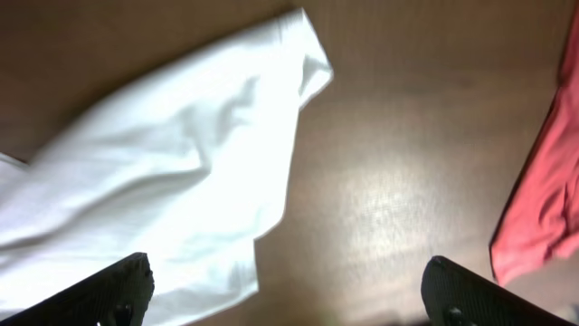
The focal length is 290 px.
From the camera's viewpoint, is the spot at <73, 44> closer in than the spot at <488, 78>?
=> yes
please estimate depth for the spot at <165, 16>
In m, please. Roughly is fine.
=> 0.24
what is distance between the spot at <137, 293> and the spot at <156, 134>
In m, please. Roughly is fine.
=> 0.20
Seen from the camera, which is farther off, the spot at <137, 293> or the spot at <156, 134>?
=> spot at <156, 134>
